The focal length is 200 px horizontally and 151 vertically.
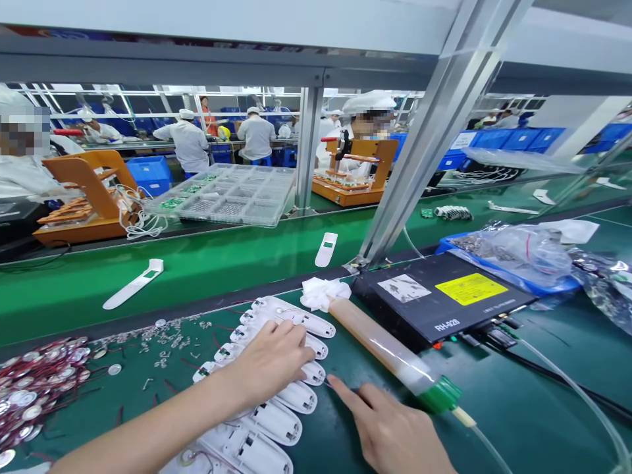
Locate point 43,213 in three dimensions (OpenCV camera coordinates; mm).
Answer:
(-884, -102, 493)

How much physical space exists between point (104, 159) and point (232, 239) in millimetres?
601

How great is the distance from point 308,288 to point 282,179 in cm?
57.7

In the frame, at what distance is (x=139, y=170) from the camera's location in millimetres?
2112

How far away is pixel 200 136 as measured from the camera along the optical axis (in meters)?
2.499

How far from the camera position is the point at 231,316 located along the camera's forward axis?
1.099 ft

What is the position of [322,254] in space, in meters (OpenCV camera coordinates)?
(0.011, 0.059, 0.540)

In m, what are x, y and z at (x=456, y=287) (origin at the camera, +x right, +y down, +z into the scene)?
(0.234, 0.116, 0.409)

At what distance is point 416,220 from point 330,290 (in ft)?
1.855

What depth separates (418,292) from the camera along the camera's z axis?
385mm

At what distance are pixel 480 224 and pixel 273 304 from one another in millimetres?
793

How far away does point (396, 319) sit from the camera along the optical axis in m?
0.346

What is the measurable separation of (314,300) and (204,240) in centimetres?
54.3

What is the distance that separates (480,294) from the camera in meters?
0.403

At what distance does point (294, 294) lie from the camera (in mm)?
405

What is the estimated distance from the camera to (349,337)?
349 mm

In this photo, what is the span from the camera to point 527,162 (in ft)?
4.248
